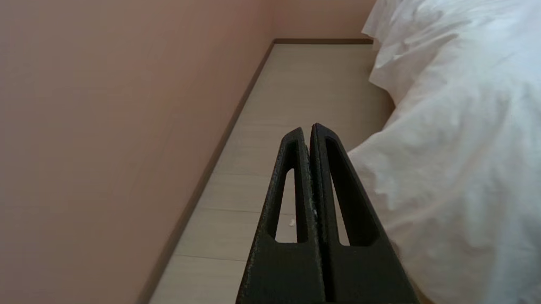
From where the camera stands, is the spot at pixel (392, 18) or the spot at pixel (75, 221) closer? The spot at pixel (75, 221) is closer.
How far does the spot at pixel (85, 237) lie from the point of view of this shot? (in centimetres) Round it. Approximately 64cm.
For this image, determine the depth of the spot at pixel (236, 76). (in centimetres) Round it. Looks like 167cm.
